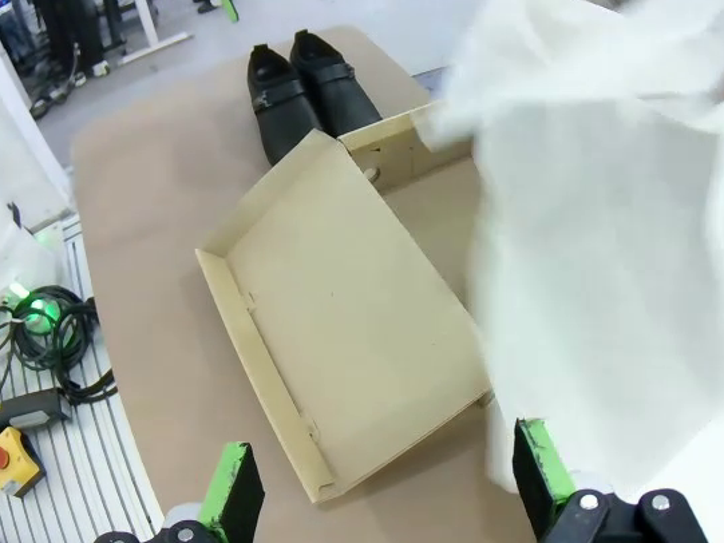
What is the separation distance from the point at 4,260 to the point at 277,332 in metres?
0.497

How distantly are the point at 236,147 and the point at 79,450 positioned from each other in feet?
1.712

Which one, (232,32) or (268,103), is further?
(232,32)

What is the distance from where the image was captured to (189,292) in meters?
0.590

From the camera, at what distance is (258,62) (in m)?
0.709

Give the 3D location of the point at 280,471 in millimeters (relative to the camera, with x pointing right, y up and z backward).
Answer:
(-86, -206, -469)

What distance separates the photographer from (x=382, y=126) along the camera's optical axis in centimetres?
57.2

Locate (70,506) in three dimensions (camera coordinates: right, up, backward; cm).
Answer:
(-42.8, -33.5, -55.7)

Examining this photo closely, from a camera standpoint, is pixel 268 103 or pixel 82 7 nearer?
pixel 268 103

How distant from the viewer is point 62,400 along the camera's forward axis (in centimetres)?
61.9

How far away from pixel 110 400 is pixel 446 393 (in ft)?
1.725

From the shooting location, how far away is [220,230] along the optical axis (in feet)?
1.920

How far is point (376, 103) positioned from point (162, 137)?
0.365m

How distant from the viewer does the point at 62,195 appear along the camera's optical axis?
1769mm

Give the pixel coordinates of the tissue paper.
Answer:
[616, 217]

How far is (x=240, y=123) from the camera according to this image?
2.495ft

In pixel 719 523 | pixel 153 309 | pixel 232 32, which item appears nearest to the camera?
pixel 719 523

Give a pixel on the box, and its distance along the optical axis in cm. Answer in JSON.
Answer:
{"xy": [349, 325], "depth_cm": 48.9}

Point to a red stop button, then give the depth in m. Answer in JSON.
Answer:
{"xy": [12, 458], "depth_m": 0.544}

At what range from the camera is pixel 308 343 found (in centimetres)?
51.4
